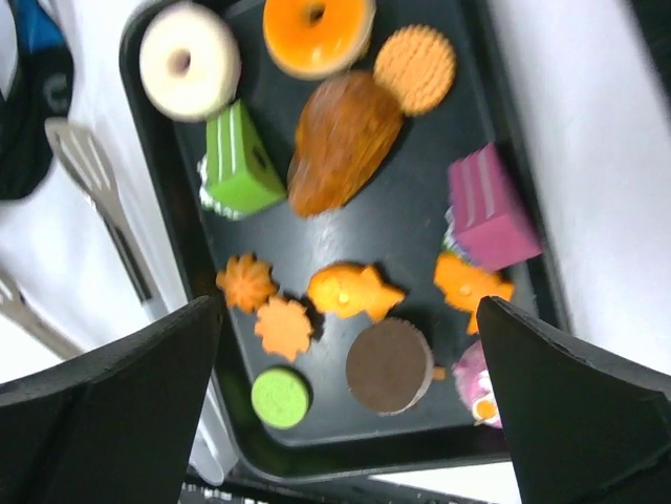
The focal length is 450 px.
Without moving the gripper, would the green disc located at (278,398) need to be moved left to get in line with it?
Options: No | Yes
No
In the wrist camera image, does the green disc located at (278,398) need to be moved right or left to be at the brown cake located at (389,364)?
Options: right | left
right
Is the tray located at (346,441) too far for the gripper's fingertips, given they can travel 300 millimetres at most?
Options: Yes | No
No
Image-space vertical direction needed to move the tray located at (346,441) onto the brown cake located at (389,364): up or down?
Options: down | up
up
